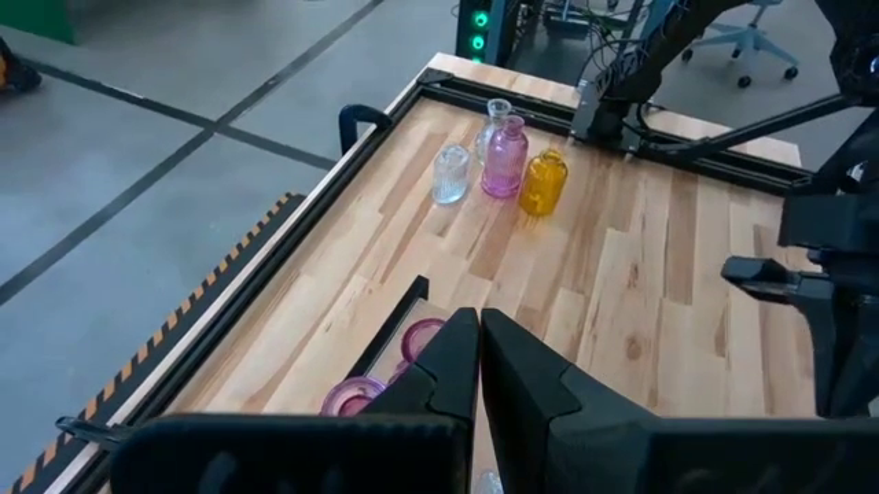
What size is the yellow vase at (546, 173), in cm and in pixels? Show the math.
Real size ≈ 10.0 cm
Edges: (536, 214), (552, 150)
Size in pixels = sqrt((552 - 536)^2 + (214 - 150)^2) = 66 px
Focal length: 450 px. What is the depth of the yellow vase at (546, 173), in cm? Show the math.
Distance = focal length * real size / size in pixels = 450 * 10.0 / 66 = 68.2 cm
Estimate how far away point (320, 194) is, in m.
0.69
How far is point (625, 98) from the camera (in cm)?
75.0
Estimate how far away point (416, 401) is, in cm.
6.2
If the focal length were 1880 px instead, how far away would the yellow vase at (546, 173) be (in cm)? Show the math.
Distance = focal length * real size / size in pixels = 1880 * 10.0 / 66 = 284.8 cm
